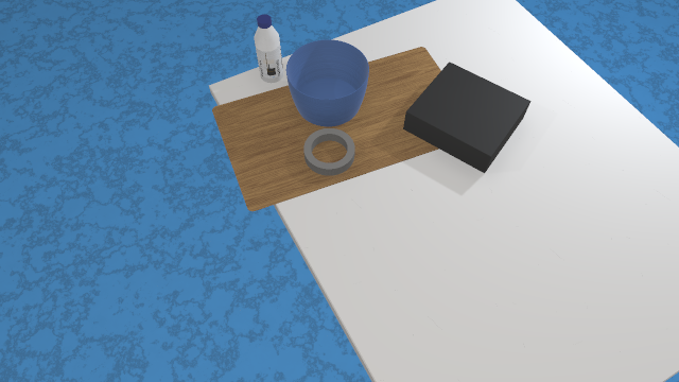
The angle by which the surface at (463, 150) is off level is 90 degrees.
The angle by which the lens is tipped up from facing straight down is 32 degrees.
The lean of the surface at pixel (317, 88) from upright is 90 degrees.
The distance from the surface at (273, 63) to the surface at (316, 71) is 10.3 cm.
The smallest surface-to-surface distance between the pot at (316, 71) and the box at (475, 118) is 9.7 cm.
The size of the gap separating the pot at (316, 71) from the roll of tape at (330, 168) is 1.7 cm.
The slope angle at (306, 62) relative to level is 83 degrees.
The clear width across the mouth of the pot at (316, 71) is 17.1 cm.
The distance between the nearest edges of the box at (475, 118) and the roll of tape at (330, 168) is 12.1 cm.
